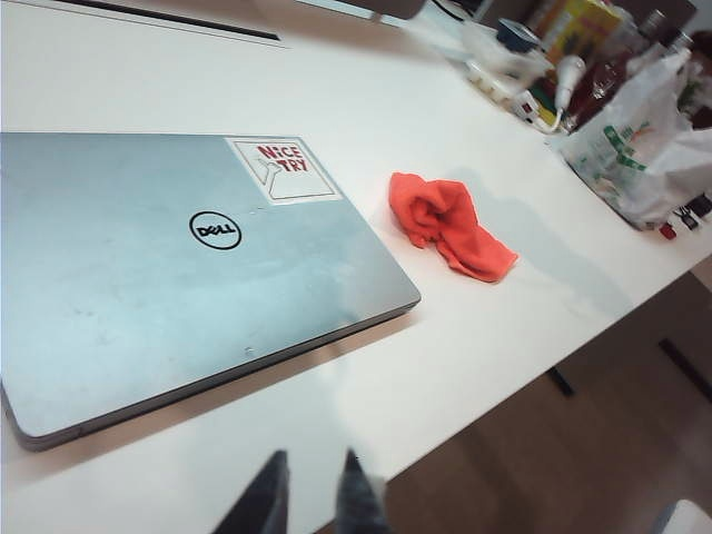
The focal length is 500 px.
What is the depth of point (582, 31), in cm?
118.8
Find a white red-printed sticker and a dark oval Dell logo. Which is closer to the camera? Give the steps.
White red-printed sticker: at (284, 169), depth ≈ 50.1 cm
Dark oval Dell logo: at (217, 230), depth ≈ 40.0 cm
Depths: 40.0 < 50.1
Closer: dark oval Dell logo
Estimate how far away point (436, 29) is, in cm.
122.0
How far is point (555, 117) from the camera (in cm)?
117.0
